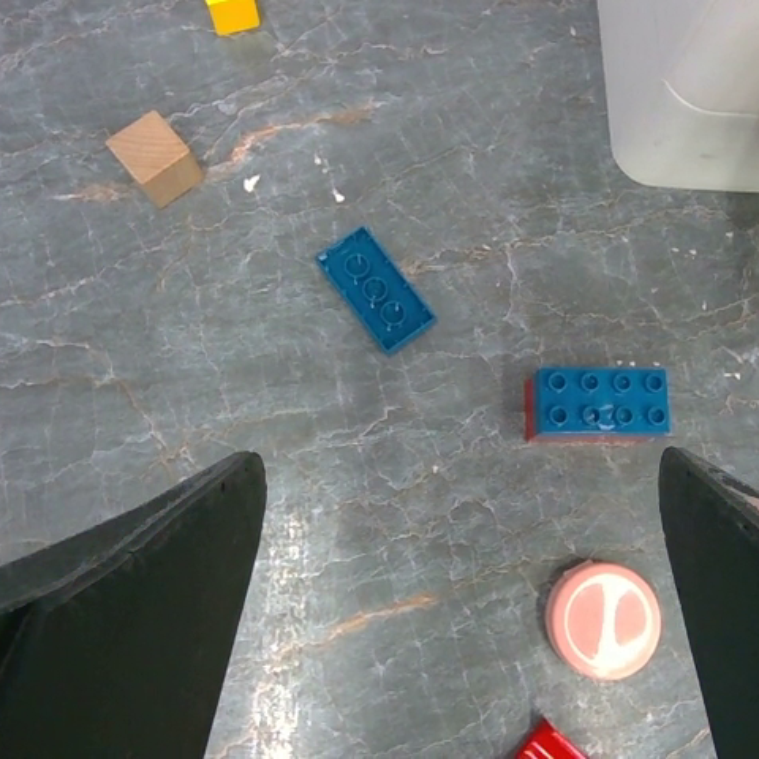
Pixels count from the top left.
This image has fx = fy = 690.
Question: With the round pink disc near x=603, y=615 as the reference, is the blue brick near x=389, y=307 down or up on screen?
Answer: Up.

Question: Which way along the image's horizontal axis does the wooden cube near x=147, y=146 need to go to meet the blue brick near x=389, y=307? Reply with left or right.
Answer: Right.

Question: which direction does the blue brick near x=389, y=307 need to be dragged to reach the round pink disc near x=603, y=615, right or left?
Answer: Right.

